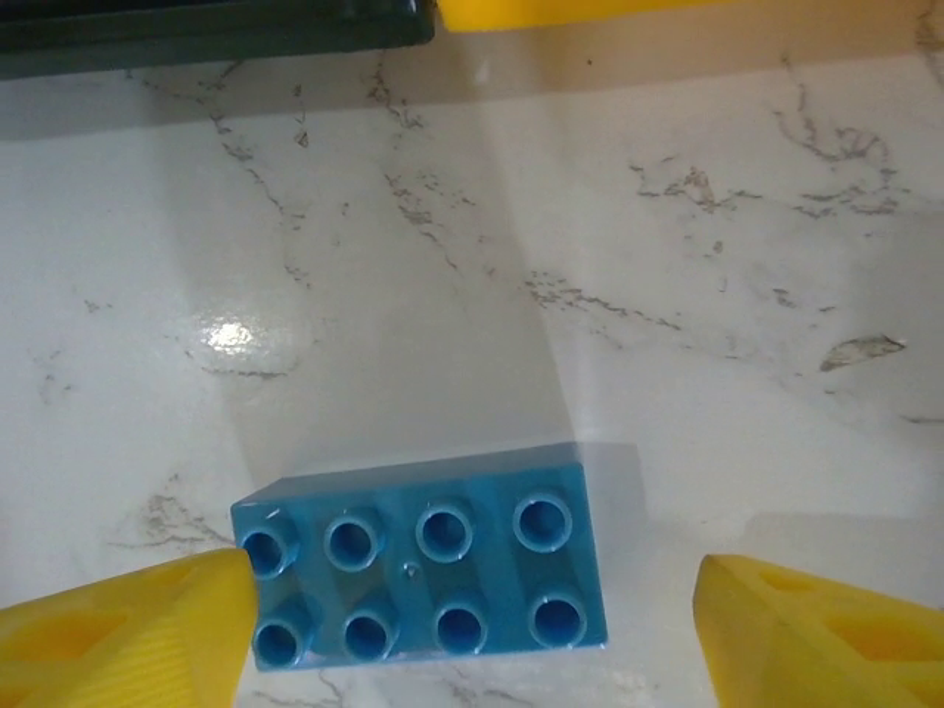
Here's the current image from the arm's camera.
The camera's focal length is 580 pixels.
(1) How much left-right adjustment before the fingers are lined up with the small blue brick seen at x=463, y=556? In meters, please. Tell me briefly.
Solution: I'd say 0.002 metres to the left.
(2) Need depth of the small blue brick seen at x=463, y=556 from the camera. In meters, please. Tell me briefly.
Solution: Maybe 0.099 metres.
